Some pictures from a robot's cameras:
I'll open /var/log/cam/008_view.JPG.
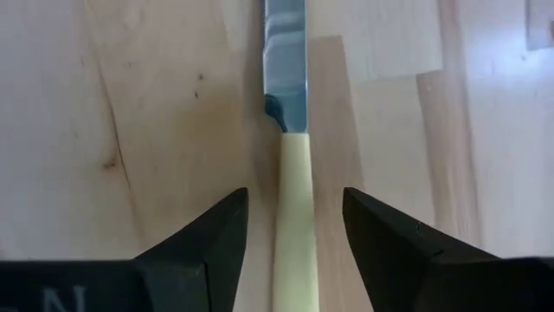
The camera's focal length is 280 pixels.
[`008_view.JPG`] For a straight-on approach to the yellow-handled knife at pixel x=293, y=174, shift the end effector 0.004 m left and 0.012 m up.
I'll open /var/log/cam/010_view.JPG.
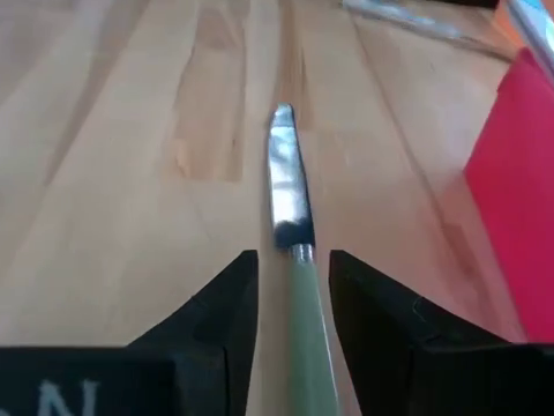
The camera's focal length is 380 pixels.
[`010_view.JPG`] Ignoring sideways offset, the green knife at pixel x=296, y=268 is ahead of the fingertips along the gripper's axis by 0.041 m.
